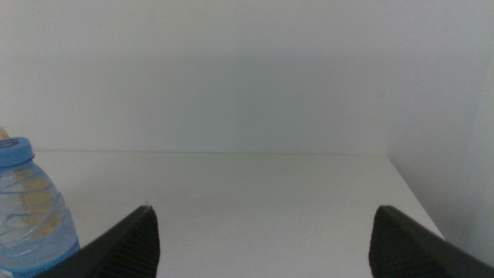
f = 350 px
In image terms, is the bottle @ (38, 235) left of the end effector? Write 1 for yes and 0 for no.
1
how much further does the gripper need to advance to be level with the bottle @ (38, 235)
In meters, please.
Approx. 0.132 m.
